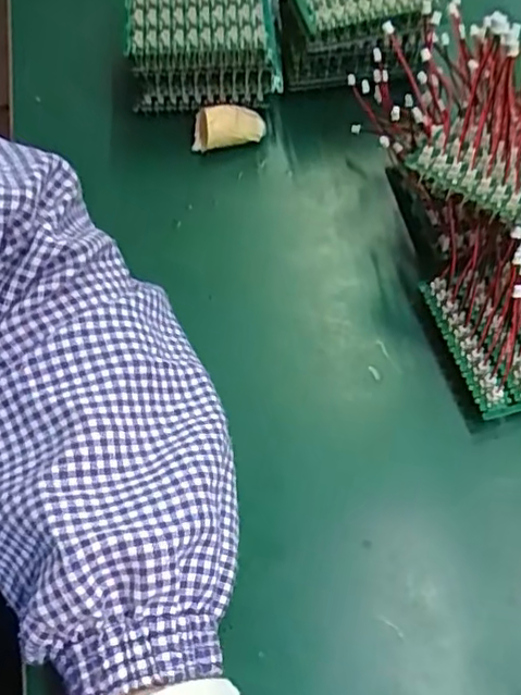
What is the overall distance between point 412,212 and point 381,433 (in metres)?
0.139

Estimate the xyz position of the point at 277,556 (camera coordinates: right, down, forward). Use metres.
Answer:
(0.008, 0.098, 0.286)

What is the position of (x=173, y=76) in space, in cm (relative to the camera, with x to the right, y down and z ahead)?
(-5.1, -15.2, 39.7)

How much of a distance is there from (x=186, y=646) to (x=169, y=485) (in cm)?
6.0

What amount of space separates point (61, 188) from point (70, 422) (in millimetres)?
106

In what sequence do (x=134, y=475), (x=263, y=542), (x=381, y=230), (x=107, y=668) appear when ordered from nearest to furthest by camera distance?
1. (x=107, y=668)
2. (x=134, y=475)
3. (x=263, y=542)
4. (x=381, y=230)

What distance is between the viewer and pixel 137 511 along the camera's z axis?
0.224m

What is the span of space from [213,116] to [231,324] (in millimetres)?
123

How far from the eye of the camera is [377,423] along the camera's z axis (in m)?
0.320

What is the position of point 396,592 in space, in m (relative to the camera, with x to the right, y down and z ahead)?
(0.062, 0.111, 0.276)

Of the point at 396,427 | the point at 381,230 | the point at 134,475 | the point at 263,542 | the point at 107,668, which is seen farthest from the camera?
the point at 381,230

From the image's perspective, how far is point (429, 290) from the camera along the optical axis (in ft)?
1.120

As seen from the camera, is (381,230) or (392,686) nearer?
(392,686)

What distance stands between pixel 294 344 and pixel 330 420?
0.152 ft

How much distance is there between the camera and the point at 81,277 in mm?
280

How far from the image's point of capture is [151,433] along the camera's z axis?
0.850ft

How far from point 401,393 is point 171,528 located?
15.5 centimetres

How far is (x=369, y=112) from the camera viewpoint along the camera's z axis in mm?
387

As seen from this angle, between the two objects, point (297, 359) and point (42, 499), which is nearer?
point (42, 499)

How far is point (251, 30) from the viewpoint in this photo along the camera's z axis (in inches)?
15.13

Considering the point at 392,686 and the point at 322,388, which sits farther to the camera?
the point at 322,388

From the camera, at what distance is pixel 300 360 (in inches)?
13.31

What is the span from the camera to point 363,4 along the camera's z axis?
388 mm
